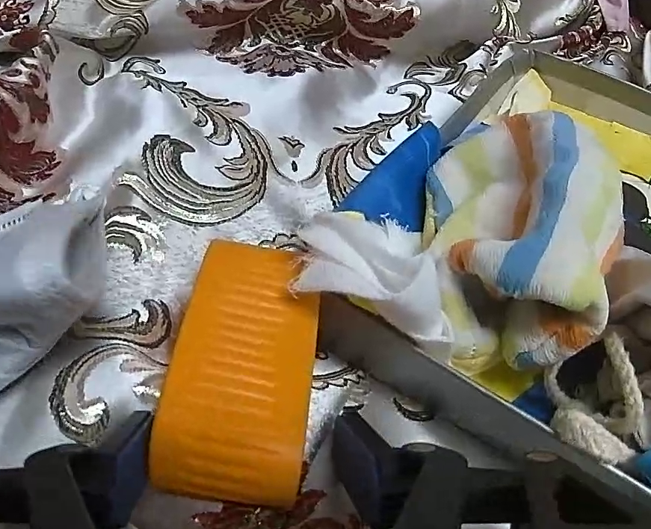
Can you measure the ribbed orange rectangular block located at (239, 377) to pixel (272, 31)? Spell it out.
Twenty-nine centimetres
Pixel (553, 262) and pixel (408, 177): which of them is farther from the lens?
Pixel (408, 177)
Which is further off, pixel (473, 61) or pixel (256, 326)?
Pixel (473, 61)
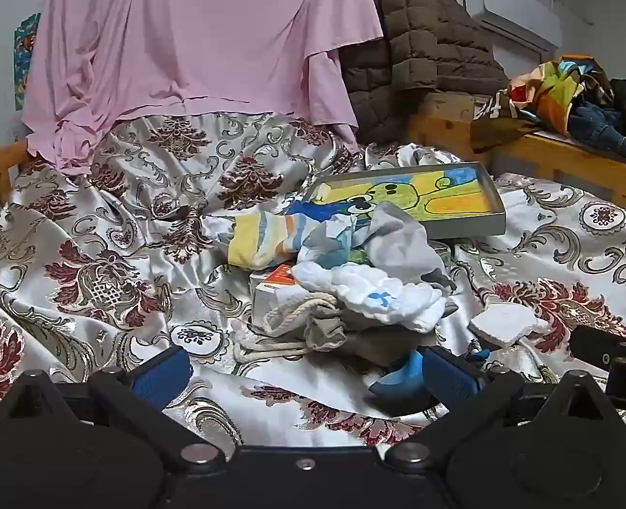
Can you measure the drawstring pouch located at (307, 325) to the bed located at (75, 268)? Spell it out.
Twenty-six centimetres
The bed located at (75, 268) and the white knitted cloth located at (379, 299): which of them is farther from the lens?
The bed
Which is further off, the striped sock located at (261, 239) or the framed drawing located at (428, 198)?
The framed drawing
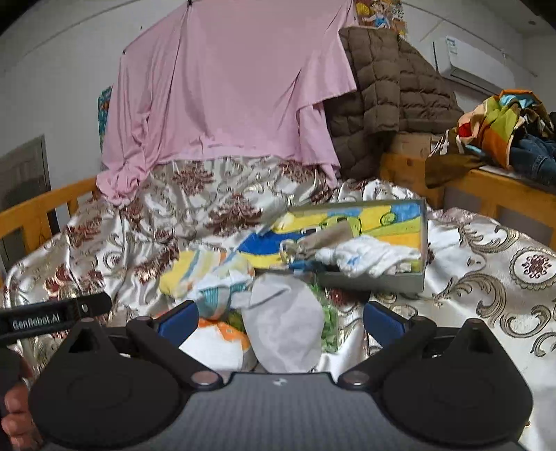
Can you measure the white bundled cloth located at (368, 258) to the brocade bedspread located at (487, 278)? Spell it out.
Eighteen centimetres
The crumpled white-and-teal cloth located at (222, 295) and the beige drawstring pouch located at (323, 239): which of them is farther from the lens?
The beige drawstring pouch
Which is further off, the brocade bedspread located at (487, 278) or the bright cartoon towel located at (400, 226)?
The bright cartoon towel
